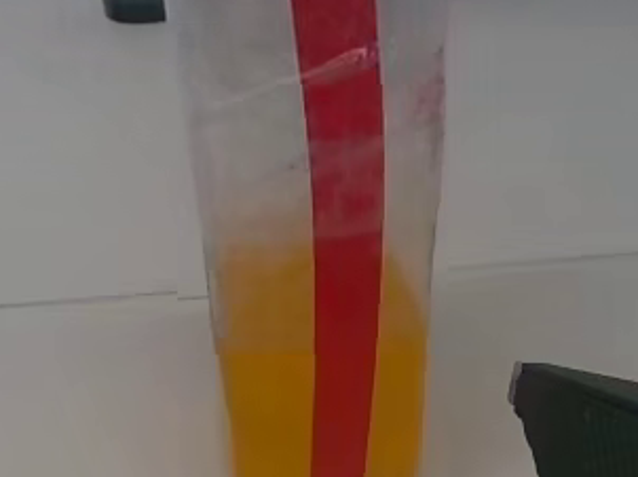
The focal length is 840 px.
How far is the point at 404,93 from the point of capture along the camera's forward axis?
0.13 metres

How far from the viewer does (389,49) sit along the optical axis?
130mm

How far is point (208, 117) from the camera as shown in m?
0.13

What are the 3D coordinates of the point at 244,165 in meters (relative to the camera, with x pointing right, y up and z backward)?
(-0.012, 0.011, -0.135)

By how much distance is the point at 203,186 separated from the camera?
0.455 feet

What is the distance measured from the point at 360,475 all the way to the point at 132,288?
0.370 feet

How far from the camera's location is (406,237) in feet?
0.48

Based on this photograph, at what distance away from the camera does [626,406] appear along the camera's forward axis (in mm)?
84

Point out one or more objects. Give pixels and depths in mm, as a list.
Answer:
- bottle (317, 237): 141 mm

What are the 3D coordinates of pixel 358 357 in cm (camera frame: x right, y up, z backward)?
(0.7, -2.2, -15.3)

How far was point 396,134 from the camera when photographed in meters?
0.14

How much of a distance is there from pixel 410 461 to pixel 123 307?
11.0cm

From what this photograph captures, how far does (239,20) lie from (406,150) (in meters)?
0.03

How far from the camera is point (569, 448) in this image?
9.3 centimetres

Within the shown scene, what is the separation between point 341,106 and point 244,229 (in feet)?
0.08
